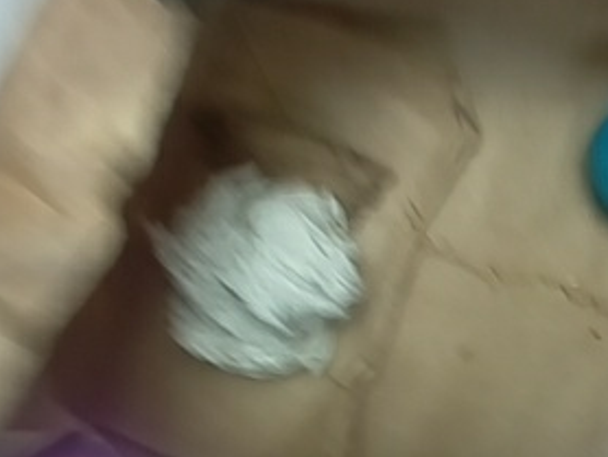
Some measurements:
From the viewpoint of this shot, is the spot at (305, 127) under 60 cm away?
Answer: yes
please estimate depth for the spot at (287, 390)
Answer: About 23.9 cm from the camera.
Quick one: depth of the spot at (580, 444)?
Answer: The camera is 22.8 cm from the spot at (580, 444).
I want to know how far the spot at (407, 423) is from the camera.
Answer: It's 23.5 cm away.
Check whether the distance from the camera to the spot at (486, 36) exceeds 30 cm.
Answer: no
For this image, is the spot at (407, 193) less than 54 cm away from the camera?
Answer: yes
